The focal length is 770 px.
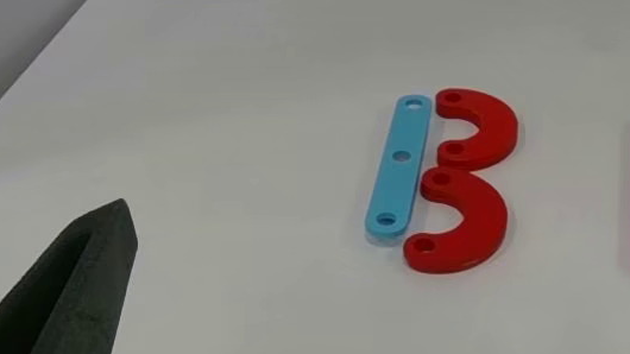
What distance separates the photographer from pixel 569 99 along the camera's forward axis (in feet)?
1.449

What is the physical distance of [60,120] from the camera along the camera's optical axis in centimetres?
47.5

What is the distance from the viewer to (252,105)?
469 mm

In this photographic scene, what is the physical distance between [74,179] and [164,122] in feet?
0.217

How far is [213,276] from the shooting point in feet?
1.146

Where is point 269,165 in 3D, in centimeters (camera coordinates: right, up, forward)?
(-2.4, 0.5, 41.6)

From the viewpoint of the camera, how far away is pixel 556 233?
350 millimetres

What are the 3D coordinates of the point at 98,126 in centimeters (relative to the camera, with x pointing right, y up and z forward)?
(-12.7, 2.9, 46.6)

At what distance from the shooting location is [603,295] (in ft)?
1.034

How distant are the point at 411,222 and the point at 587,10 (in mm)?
261

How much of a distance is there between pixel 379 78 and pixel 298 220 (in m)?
0.141

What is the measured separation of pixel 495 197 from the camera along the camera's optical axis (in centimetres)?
36.4

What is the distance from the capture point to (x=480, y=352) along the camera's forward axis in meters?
0.298

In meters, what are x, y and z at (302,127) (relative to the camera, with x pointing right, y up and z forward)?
(-0.006, 0.027, 0.444)

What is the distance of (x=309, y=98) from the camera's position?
0.471m

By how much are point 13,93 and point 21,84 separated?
10 millimetres

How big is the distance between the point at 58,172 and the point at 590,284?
284 mm
